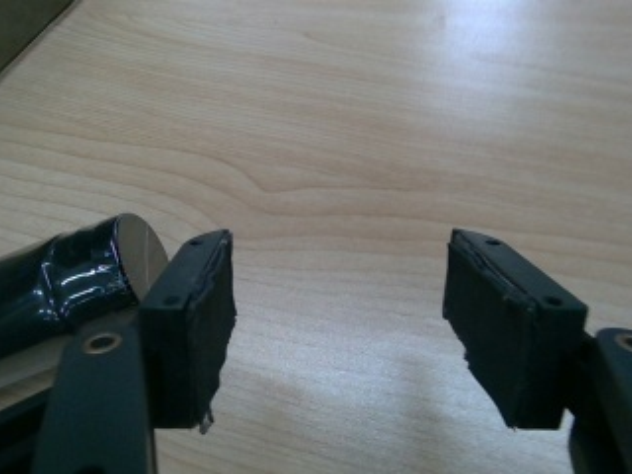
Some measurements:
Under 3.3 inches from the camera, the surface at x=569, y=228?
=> no
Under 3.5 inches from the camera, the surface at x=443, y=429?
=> no
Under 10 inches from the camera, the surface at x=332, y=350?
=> yes
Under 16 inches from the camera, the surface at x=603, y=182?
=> yes
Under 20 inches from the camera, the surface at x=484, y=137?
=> yes
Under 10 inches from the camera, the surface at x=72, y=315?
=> yes
